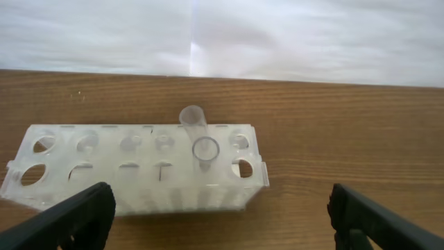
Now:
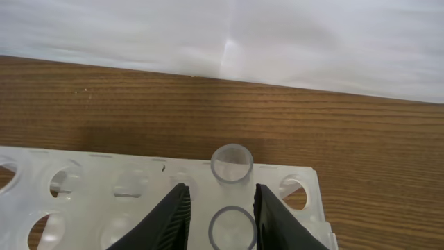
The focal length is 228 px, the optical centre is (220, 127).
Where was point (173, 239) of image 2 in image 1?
on the gripper
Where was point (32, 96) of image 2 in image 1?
[35, 100]
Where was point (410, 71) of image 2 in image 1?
[335, 60]
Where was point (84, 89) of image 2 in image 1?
[78, 92]
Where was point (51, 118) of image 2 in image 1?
[53, 117]
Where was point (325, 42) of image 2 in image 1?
[267, 42]
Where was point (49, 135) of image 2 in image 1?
hidden
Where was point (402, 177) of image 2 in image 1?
[334, 141]
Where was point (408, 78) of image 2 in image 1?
[336, 66]
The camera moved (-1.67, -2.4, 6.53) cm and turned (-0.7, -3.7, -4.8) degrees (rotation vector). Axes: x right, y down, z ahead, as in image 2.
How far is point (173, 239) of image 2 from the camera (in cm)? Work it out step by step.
In image 1: it moves with the camera, so can't triangulate
Estimated depth ≈ 6.4 cm
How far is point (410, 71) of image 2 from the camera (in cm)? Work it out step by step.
In image 1: (335, 60)
Lens distortion: small
With the camera's turn undone = (335, 60) rotated by (0.7, 3.7, 4.8) degrees = (360, 65)
Shift in x = 360 − 410 = -50 px
Pixels from centre = 360 − 220 = 140 px
Depth = (focal length × move right − pixels from centre × move ahead) / shift = (228 × (-1.67) − 140 × 6.53) / (-50) = (-380.76 − 914.2) / (-50) = -1294.96 / (-50) = 25.9 cm
